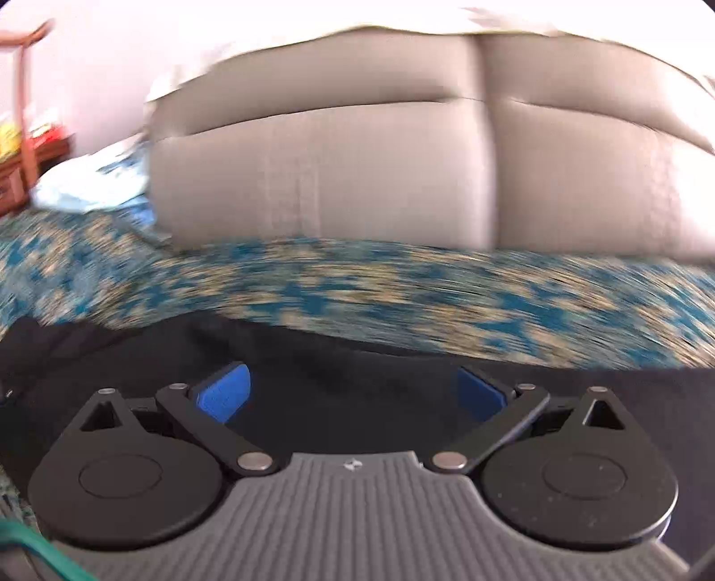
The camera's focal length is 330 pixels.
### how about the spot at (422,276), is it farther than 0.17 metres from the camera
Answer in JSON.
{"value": true}

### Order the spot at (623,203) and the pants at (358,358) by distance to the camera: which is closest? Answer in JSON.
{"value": "pants at (358,358)"}

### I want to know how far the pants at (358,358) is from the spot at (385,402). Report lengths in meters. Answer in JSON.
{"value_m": 0.043}

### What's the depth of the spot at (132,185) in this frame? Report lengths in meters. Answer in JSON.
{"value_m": 0.582}

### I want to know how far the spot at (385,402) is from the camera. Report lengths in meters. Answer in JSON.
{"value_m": 0.204}

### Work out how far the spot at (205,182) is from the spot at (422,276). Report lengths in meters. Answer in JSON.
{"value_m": 0.432}

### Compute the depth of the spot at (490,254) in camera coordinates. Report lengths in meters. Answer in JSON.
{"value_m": 0.486}

